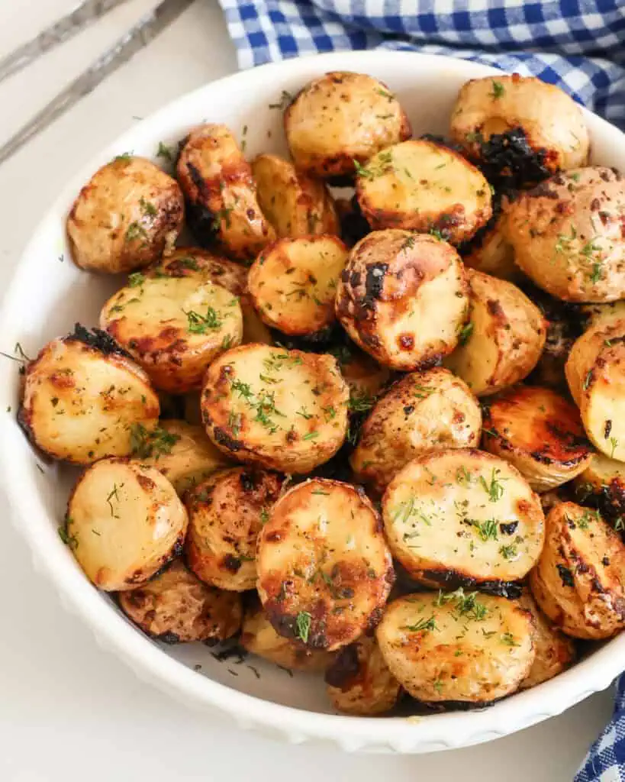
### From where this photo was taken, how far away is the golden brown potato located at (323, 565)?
~40.9 cm

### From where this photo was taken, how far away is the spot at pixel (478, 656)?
~40.0 cm

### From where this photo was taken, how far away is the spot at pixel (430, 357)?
~44.4 cm

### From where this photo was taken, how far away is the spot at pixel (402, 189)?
~45.8 cm

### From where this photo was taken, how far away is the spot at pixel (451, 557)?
~41.0 cm

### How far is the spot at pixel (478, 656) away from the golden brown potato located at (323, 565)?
~5.0 cm

